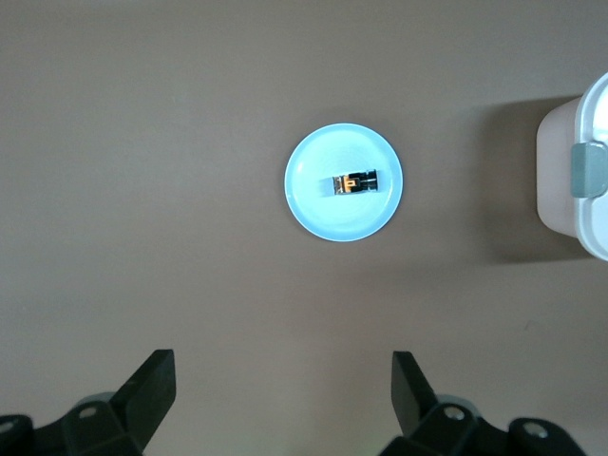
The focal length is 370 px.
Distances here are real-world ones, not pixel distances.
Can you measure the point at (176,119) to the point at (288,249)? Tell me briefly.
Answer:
28.0 centimetres
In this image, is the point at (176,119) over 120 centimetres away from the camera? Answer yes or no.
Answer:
No.
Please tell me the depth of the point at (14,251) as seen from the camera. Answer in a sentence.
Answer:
I'd estimate 64.2 centimetres.
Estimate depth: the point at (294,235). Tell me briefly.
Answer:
Approximately 61.3 centimetres.
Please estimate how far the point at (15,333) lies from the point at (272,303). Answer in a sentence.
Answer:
My estimate is 47.5 centimetres.
